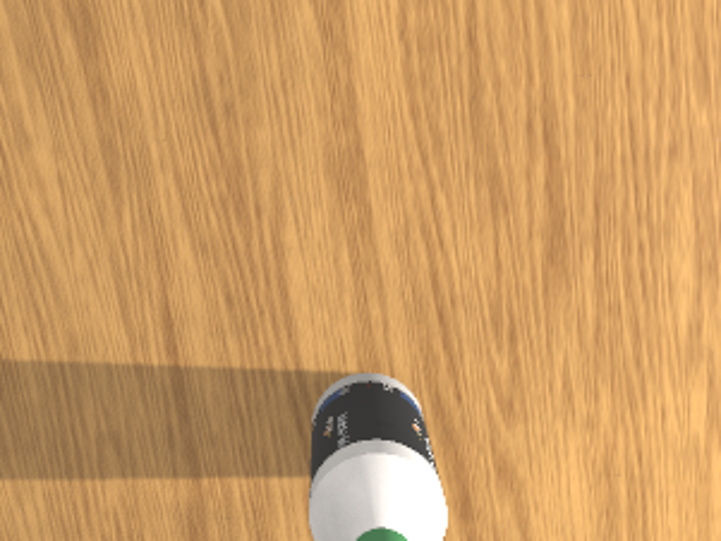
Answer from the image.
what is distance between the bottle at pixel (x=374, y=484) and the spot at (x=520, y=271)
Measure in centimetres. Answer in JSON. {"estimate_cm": 17.6}
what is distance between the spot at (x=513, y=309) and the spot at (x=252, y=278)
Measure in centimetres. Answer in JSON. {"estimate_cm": 15.7}
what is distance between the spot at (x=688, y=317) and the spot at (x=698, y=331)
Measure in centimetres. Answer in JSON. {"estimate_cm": 1.1}
